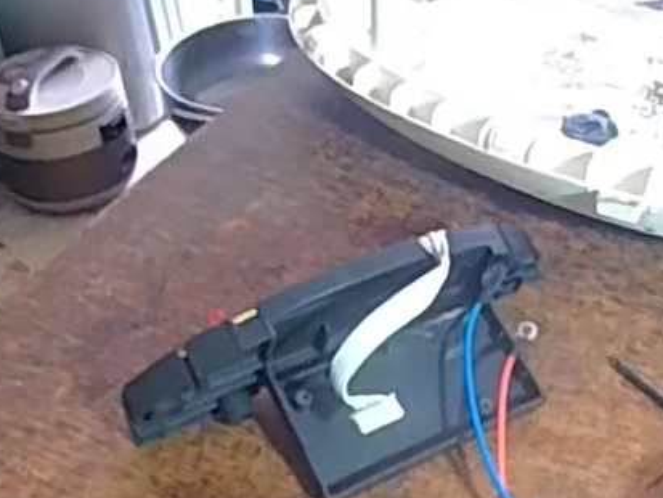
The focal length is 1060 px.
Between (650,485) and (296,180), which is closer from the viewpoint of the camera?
(650,485)

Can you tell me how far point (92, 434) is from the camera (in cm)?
41.5

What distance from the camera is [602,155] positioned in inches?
16.88

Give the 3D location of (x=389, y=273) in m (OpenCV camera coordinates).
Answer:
(0.021, 0.009, 0.380)

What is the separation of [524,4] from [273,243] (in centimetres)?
24.3

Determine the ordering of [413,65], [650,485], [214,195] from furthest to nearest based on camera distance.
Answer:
[413,65] > [214,195] > [650,485]

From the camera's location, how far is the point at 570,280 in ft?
1.514

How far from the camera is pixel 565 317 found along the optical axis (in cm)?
44.5

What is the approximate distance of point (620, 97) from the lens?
1.836 ft

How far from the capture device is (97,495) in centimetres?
39.3

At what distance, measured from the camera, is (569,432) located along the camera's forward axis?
0.401m

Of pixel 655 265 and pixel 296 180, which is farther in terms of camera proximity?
pixel 296 180

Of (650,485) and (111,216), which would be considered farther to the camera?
(111,216)

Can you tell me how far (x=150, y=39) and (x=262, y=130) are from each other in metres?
1.444

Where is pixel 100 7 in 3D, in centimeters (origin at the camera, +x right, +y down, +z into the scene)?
(-39.6, -41.8, 187.6)

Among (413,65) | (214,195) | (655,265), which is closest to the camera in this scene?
(655,265)

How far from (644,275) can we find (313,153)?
176 millimetres

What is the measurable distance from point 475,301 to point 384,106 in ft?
0.413

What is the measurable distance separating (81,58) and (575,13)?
1.325 m

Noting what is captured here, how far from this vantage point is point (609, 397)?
41.2 cm

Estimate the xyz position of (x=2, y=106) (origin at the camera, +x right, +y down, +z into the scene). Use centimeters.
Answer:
(-51.5, -22.5, 173.3)

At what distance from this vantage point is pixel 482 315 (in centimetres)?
41.7

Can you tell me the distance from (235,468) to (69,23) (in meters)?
1.634
